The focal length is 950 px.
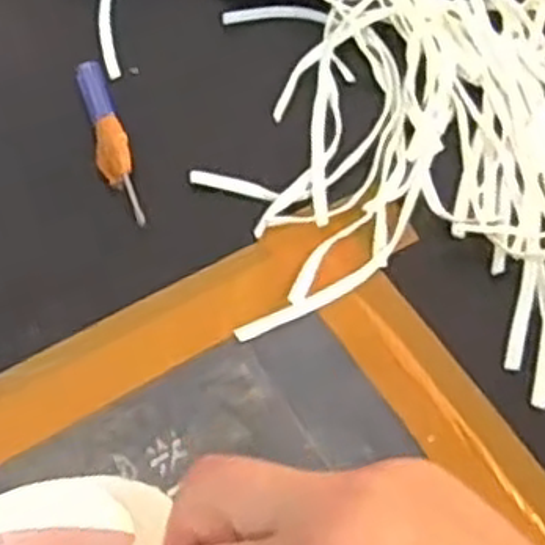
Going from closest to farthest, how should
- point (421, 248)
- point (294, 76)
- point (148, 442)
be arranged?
1. point (148, 442)
2. point (421, 248)
3. point (294, 76)

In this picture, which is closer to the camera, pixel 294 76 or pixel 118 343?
pixel 118 343

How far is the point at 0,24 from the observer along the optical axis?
0.607 meters

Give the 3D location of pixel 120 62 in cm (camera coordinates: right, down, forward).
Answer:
(-9.5, -13.1, 57.4)

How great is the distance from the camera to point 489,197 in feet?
1.697

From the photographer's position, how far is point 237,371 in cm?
46.9

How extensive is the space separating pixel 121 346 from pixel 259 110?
16.9 cm

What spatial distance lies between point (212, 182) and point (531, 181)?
6.81 inches

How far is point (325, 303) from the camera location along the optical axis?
48.5cm

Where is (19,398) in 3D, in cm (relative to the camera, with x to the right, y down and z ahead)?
(-12.2, 6.0, 45.9)

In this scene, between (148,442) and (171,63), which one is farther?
(171,63)

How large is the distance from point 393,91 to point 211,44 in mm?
120

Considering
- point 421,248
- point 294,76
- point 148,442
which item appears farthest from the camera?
point 294,76

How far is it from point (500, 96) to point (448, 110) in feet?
0.119

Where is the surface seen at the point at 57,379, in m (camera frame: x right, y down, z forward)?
(-0.105, 0.052, 0.466)

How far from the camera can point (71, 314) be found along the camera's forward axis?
618 mm

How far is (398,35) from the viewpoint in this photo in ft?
1.894

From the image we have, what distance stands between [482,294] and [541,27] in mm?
195

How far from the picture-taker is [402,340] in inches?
18.81

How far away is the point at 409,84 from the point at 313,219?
0.110 meters

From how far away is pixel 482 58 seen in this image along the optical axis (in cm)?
56.5

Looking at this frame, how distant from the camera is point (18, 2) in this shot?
0.613 metres

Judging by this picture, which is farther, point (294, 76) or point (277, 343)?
point (294, 76)
